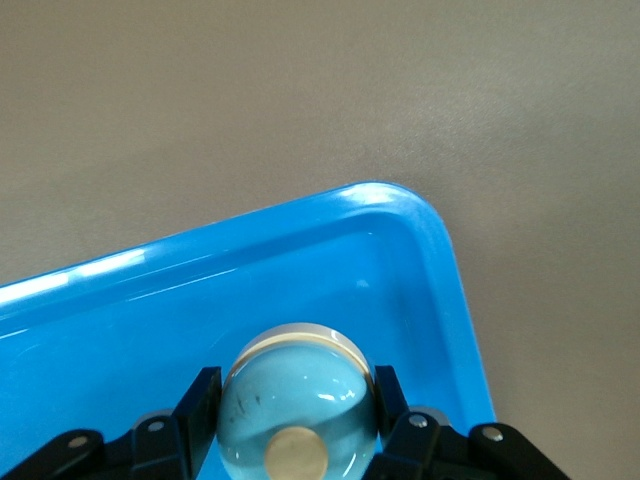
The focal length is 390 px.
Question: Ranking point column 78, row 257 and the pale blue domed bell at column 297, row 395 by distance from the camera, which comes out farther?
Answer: point column 78, row 257

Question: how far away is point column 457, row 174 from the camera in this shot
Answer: ~0.203 metres

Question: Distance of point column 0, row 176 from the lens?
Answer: ~0.192 metres

